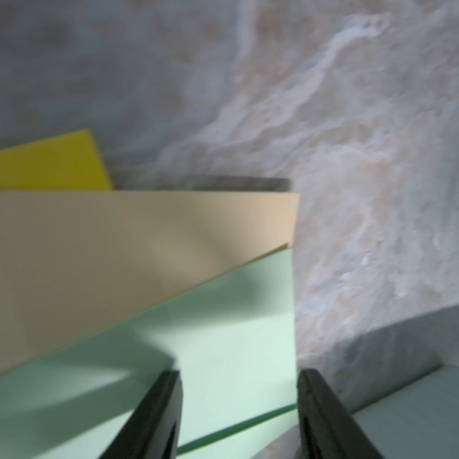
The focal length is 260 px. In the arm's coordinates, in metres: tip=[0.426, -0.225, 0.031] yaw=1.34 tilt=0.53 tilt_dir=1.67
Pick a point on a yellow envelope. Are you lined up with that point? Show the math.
Yellow envelope: at (16, 166)
Spot straight below the gripper: (220, 348)
Gap right in the image ≈ -0.053 m
Gap up in the image ≈ 0.072 m
Image right, in the arm's axes = (cos(yaw), sin(yaw)) = (cos(1.34), sin(1.34)) = (0.229, 0.973)
Image up, in the arm's axes = (-sin(yaw), cos(yaw)) = (-0.973, 0.229)
Move = gap right × image right + gap up × image up = -0.053 × (0.229, 0.973) + 0.072 × (-0.973, 0.229) = (-0.082, -0.035) m
New position = tip + move = (0.426, -0.225) + (-0.082, -0.035) = (0.344, -0.260) m
Length of the move = √((-0.082)² + (-0.035)²) = 0.089 m
Lined up (within 0.02 m)? 0.089 ≥ 0.02, so no
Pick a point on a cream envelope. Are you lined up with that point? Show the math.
Cream envelope: at (76, 258)
Spot straight below the gripper: (220, 348)
Gap right in the image ≈ -0.044 m
Gap up in the image ≈ 0.047 m
Image right, in the arm's axes = (cos(yaw), sin(yaw)) = (cos(1.34), sin(1.34)) = (0.229, 0.973)
Image up, in the arm's axes = (-sin(yaw), cos(yaw)) = (-0.973, 0.229)
Move = gap right × image right + gap up × image up = -0.044 × (0.229, 0.973) + 0.047 × (-0.973, 0.229) = (-0.056, -0.032) m
New position = tip + move = (0.426, -0.225) + (-0.056, -0.032) = (0.370, -0.257) m
Length of the move = √((-0.056)² + (-0.032)²) = 0.064 m
Lined up (within 0.02 m)? 0.064 ≥ 0.02, so no
